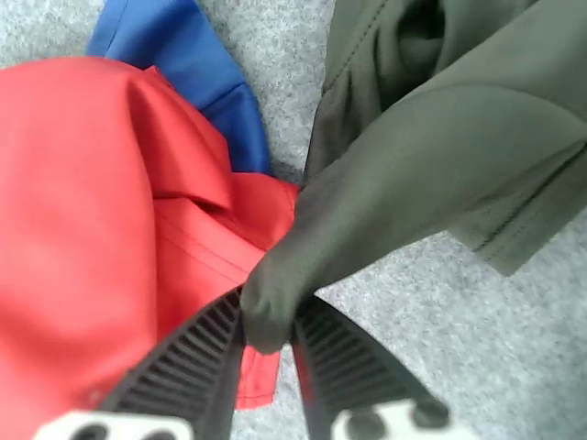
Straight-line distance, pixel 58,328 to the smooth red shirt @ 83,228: 28 millimeters.
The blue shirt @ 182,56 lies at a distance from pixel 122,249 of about 120 millimeters.
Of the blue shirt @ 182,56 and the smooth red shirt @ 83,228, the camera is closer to the smooth red shirt.
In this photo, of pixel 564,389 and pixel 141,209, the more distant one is pixel 564,389.
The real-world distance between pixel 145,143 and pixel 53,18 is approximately 150 millimeters.
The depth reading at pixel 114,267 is 119 millimeters.
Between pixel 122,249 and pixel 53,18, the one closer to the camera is pixel 122,249.
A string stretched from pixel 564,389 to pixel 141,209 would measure 208 millimeters.
